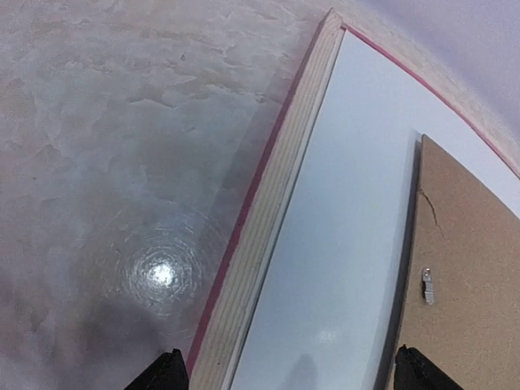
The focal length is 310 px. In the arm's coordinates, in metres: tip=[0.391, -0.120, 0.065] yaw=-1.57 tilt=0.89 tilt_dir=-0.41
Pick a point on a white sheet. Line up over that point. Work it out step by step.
White sheet: at (347, 231)
Going straight down, the gripper lands at: (238, 353)
Error right in the image ≈ 0.068 m
Error up in the image ≈ 0.069 m
Image right, in the arm's axes = (cos(yaw), sin(yaw)) = (cos(-1.57), sin(-1.57)) = (0.001, -1.000)
Image up, in the arm's axes = (-sin(yaw), cos(yaw)) = (1.000, 0.001)
Move = error right × image right + error up × image up = 0.068 × (0.001, -1.000) + 0.069 × (1.000, 0.001) = (0.069, -0.068) m
New position = tip + move = (0.391, -0.120) + (0.069, -0.068) = (0.460, -0.188) m
Distance to move = √(0.069² + (-0.068)²) = 0.097 m
Lined up already (within 0.02 m)? 0.097 ≥ 0.02, so no
